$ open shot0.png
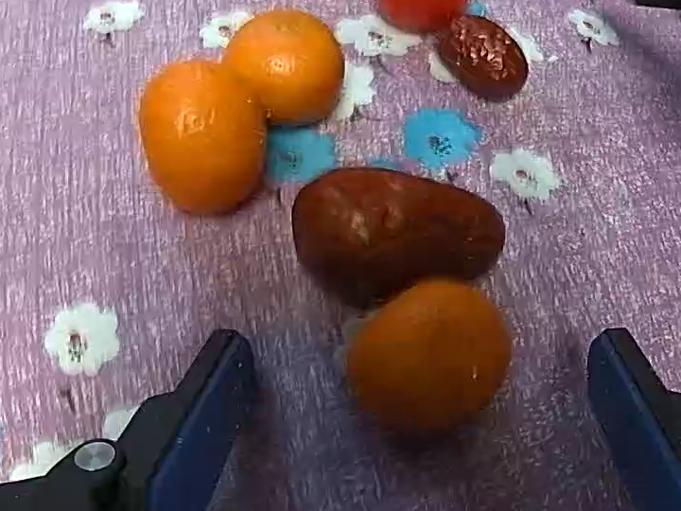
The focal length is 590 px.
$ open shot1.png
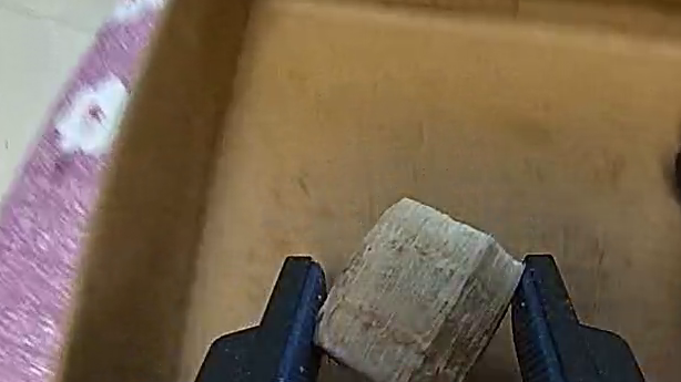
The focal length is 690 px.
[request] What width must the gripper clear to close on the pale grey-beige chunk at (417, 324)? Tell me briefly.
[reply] 2.6 centimeters, roughly.
